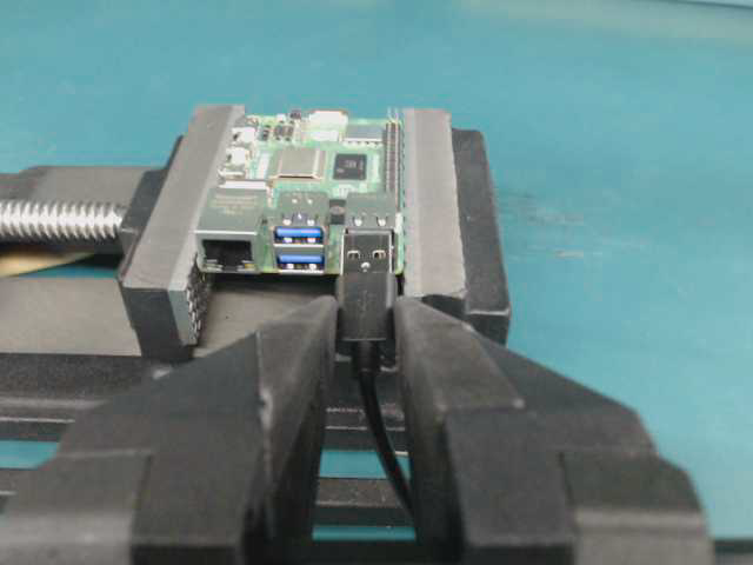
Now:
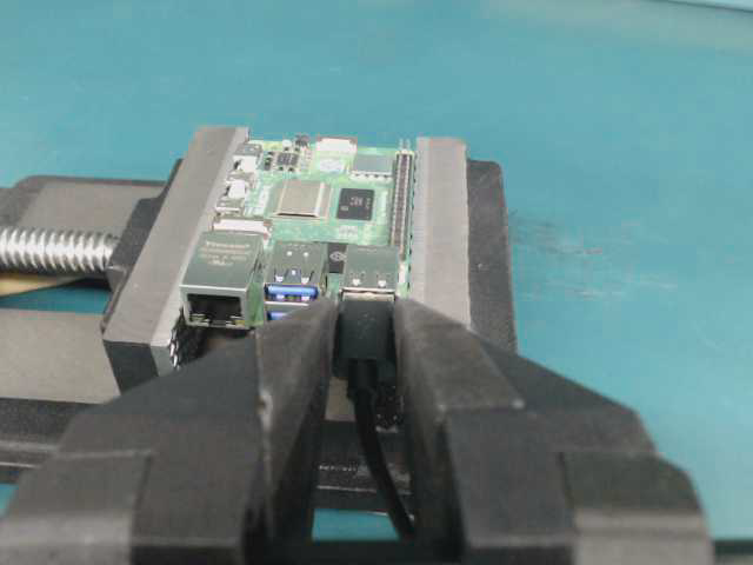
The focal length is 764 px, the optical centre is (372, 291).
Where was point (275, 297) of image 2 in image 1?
[283, 240]
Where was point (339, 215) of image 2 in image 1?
[335, 176]
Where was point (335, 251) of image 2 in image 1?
[335, 205]
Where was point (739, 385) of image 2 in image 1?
[713, 329]
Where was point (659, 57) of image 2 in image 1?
[625, 46]
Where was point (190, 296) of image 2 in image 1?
[203, 242]
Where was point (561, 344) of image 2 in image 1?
[546, 299]
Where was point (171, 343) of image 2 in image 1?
[186, 288]
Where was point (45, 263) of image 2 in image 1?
[58, 232]
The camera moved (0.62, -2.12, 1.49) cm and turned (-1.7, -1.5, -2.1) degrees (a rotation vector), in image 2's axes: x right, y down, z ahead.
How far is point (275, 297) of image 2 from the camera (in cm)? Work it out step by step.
Match in image 1: (283, 240)
Lens distortion: small
Corrected for the turn = (283, 240) rotated by (1.7, 1.5, 2.1) degrees = (305, 214)
Shift in y = 214 - 297 = -83 px
Pixels from centre = 214 - 291 = -77 px
Depth = (focal length × move down - pixels from centre × move ahead) / shift = (764 × (-2.12) - (-77) × 1.49) / (-83) = (-1619.68 - (-114.73)) / (-83) = -1504.95 / (-83) = 18.1 cm
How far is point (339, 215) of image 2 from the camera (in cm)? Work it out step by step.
Match in image 1: (335, 176)
Lens distortion: small
Corrected for the turn = (335, 176) rotated by (1.7, 1.5, 2.1) degrees = (360, 152)
Shift in y = 152 - 215 = -63 px
Pixels from centre = 152 - 291 = -139 px
Depth = (focal length × move down - pixels from centre × move ahead) / shift = (764 × (-2.12) - (-139) × 1.49) / (-63) = (-1619.68 - (-207.11)) / (-63) = -1412.57 / (-63) = 22.4 cm
